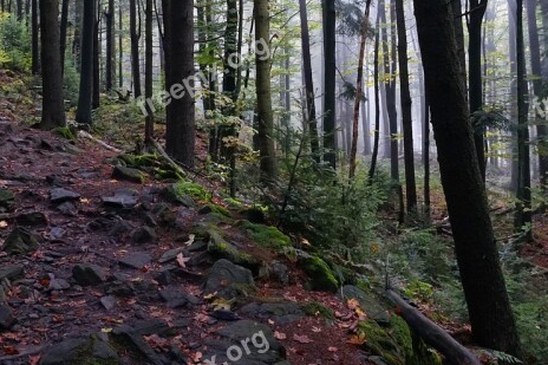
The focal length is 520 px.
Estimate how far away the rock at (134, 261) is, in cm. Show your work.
Endpoints: (119, 258), (150, 262)
Actual size: about 33.9 cm
Size in the image = sqrt((150 - 119)^2 + (262 - 258)^2) = 31 px
Distance = focal length * actual size / size in the image = 520 * 33.9 / 31 = 568.6 cm
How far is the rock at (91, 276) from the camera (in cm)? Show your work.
Endpoints: (71, 274), (107, 274)
Actual size: about 35.4 cm
Size in the image = 107 - 71 = 36 px
Distance = focal length * actual size / size in the image = 520 * 35.4 / 36 = 511.3 cm
